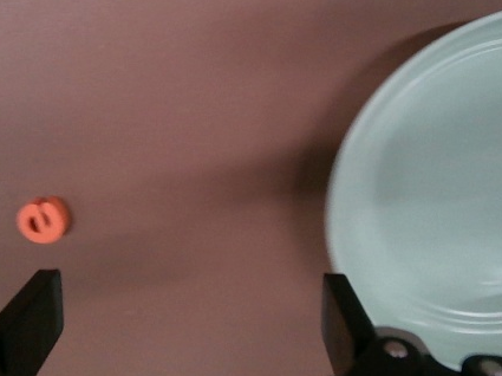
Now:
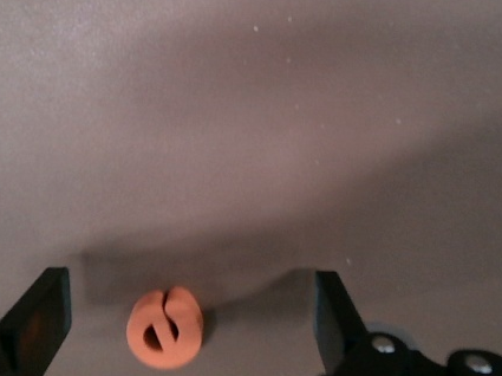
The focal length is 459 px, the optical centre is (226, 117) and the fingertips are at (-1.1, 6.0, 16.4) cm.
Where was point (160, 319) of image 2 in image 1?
[38, 213]
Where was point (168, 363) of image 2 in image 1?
[44, 239]
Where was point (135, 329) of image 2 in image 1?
[23, 217]
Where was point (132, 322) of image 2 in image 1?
[21, 213]
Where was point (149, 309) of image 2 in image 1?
[31, 206]
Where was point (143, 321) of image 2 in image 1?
[28, 213]
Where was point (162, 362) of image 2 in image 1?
[40, 238]
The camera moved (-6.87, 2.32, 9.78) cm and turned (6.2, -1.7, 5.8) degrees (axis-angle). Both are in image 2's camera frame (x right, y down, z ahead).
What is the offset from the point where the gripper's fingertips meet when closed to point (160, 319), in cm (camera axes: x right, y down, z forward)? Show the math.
Same point in image 1: (38, 213)
Lens distortion: small
Without the rotation = (38, 213) rotated by (-6.2, 1.7, -5.8) degrees = (61, 283)
Shift in x = 61 - 160 = -99 px
Pixels from centre = 61 - 226 = -165 px
Depth = (focal length * move right - pixels from centre * move ahead) / shift = (459 * (-6.87) - (-165) * 9.78) / (-99) = (-3153.33 - (-1613.7)) / (-99) = -1539.63 / (-99) = 15.6 cm
Right of the camera = (x - centre x) * depth / focal length = (160 - 226) * 15.6 / 459 = -2.2 cm
Down from the camera = (y - centre y) * depth / focal length = (319 - 117) * 15.6 / 459 = 6.9 cm
Offset = (right, down, depth) - fingertips = (-2.2, 6.9, 15.6) - (-1.1, 6.0, 16.4) = (-1.1, 0.9, -0.8) cm
Between the fingers? yes
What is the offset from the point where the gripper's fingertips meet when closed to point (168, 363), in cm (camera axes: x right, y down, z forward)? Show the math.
Same point in image 1: (44, 239)
Lens distortion: small
Without the rotation = (44, 239) rotated by (-6.2, 1.7, -5.8) degrees = (69, 310)
Shift in x = 69 - 168 = -99 px
Pixels from centre = 69 - 226 = -157 px
Depth = (focal length * move right - pixels from centre * move ahead) / shift = (459 * (-6.87) - (-157) * 9.78) / (-99) = (-3153.33 - (-1535.46)) / (-99) = -1617.87 / (-99) = 16.3 cm
Right of the camera = (x - centre x) * depth / focal length = (168 - 226) * 16.3 / 459 = -2.1 cm
Down from the camera = (y - centre y) * depth / focal length = (363 - 117) * 16.3 / 459 = 8.7 cm
Offset = (right, down, depth) - fingertips = (-2.1, 8.7, 16.3) - (-1.1, 6.0, 16.4) = (-1.0, 2.7, -0.1) cm
Between the fingers? no
